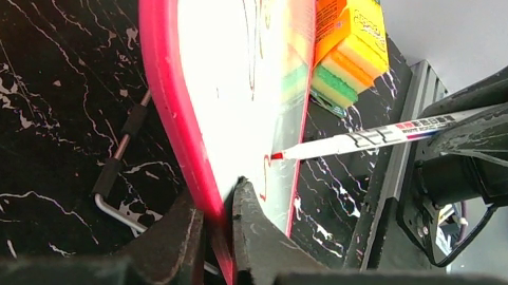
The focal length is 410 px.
To center the gripper on the marker at column 403, row 132, go left or right?
Answer:
Right.
